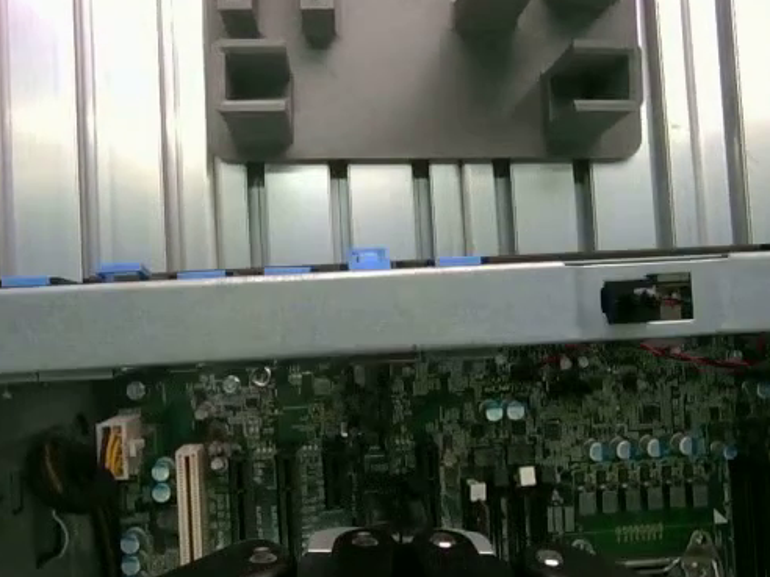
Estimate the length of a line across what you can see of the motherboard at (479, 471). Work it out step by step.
True span ~ 27.0 cm
Edges: (111, 471), (728, 471)
Span in pixels = 728 - 111 = 617 px
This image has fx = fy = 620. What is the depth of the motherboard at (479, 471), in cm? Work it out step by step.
Distance from the camera = focal length * true span / span in pixels = 620 * 27.0 / 617 = 27.1 cm
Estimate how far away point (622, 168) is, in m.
0.306
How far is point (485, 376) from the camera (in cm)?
27.7
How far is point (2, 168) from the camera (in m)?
0.291
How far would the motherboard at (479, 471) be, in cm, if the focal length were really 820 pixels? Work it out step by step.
Distance from the camera = focal length * true span / span in pixels = 820 * 27.0 / 617 = 35.9 cm
